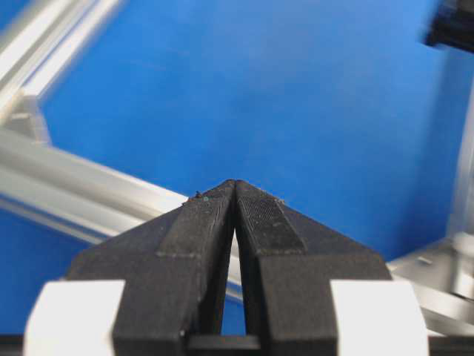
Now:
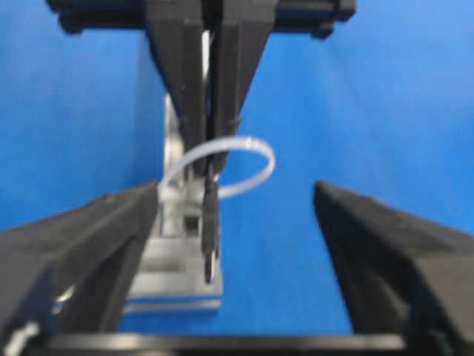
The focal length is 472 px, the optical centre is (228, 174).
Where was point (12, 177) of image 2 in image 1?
[283, 165]
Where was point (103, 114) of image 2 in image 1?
[385, 127]
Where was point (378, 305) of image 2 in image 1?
on the gripper
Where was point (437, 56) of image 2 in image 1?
out of view
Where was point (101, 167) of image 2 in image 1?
[375, 186]
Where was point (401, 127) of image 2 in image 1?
out of view
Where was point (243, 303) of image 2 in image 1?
out of view
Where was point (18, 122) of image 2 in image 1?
[298, 109]
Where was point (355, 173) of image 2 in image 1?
out of view
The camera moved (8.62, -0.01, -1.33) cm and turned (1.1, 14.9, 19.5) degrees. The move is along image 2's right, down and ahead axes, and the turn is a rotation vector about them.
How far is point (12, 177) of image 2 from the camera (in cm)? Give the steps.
Match in image 1: (283, 165)
Lens distortion: small
Corrected for the turn = (283, 165) rotated by (-1.1, -14.9, -19.5) degrees = (157, 177)
Disparity in x = 157 − 12 = 145 px
Pixels from centre = 157 − 228 = -71 px
Depth = (focal length × move right − pixels from centre × move ahead) ÷ disparity = (472 × 8.62 − (-71) × (-1.33)) ÷ 145 = (4068.64 − 94.43) ÷ 145 = 3974.21 ÷ 145 = 27.4 cm
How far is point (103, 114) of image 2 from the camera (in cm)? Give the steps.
Match in image 1: (385, 127)
Lens distortion: small
Corrected for the turn = (385, 127) rotated by (-1.1, -14.9, -19.5) degrees = (237, 111)
Disparity in x = 237 − 103 = 134 px
Pixels from centre = 237 − 228 = 9 px
Depth = (focal length × move right − pixels from centre × move ahead) ÷ disparity = (472 × 8.62 − 9 × (-1.33)) ÷ 134 = (4068.64 − (-11.97)) ÷ 134 = 4080.61 ÷ 134 = 30.5 cm
